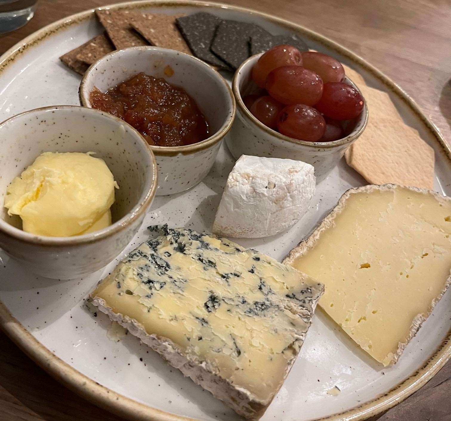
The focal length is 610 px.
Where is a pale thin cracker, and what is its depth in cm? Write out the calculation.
Location: (392, 155)
Endpoints: (356, 141), (433, 172)
Size in the image = sqrt((433 - 356)^2 + (172 - 141)^2) = 83 px
Actual size ≈ 4.2 cm
Distance = focal length * actual size / size in the image = 610 * 4.2 / 83 = 30.9 cm
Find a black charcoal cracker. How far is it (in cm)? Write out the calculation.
Location: (235, 41)
Endpoints: (216, 55), (257, 24)
Size in the image = sqrt((257 - 216)^2 + (55 - 24)^2) = 51 px
Actual size ≈ 2.7 cm
Distance = focal length * actual size / size in the image = 610 * 2.7 / 51 = 32.3 cm
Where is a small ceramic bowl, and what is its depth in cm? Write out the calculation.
Location: (195, 84)
Endpoints: (125, 49), (214, 160)
Size in the image = sqrt((214 - 125)^2 + (160 - 49)^2) = 142 px
Actual size ≈ 6.2 cm
Distance = focal length * actual size / size in the image = 610 * 6.2 / 142 = 26.6 cm
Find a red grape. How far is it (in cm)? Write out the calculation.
Location: (294, 85)
Endpoints: (266, 81), (322, 90)
Size in the image = sqrt((322 - 266)^2 + (90 - 81)^2) = 57 px
Actual size ≈ 2.5 cm
Distance = focal length * actual size / size in the image = 610 * 2.5 / 57 = 26.8 cm
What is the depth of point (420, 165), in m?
0.31
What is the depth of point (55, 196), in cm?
21.1
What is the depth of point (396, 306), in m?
0.25
